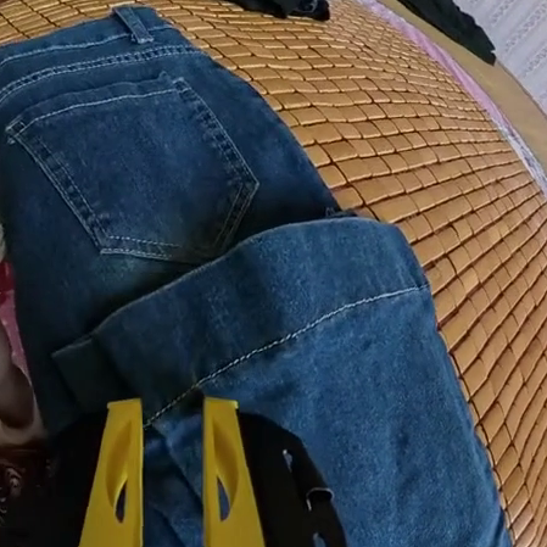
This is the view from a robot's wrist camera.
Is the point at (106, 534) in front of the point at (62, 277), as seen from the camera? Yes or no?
yes
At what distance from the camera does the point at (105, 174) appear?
Estimated at 19 cm.
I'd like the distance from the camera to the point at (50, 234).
About 17 cm from the camera.
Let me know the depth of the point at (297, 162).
That's 27 cm.
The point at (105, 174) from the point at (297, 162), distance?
approx 14 cm
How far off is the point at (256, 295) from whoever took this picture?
The point at (256, 295) sits about 17 cm away.
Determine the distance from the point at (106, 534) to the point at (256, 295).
My estimate is 13 cm.
